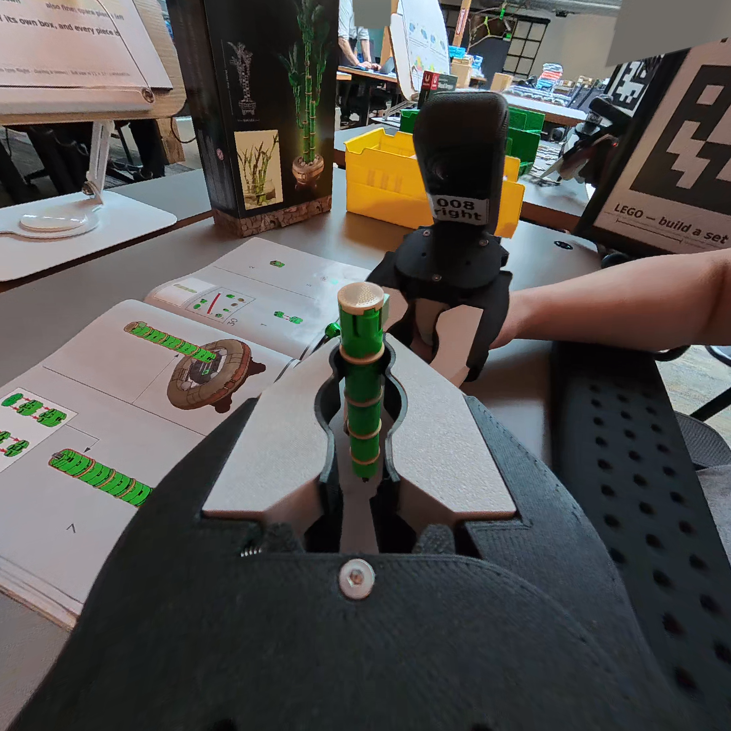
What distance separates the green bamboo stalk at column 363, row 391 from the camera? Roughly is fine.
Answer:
About 0.13 meters.
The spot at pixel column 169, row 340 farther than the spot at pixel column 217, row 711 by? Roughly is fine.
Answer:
About 0.22 meters.
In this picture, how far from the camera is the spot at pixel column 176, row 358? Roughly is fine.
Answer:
About 0.25 meters.
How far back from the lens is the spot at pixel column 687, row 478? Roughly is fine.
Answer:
About 0.22 meters.
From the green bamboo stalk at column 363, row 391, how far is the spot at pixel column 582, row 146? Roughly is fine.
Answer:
About 0.95 meters.
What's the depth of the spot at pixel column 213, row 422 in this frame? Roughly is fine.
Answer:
About 0.22 meters.
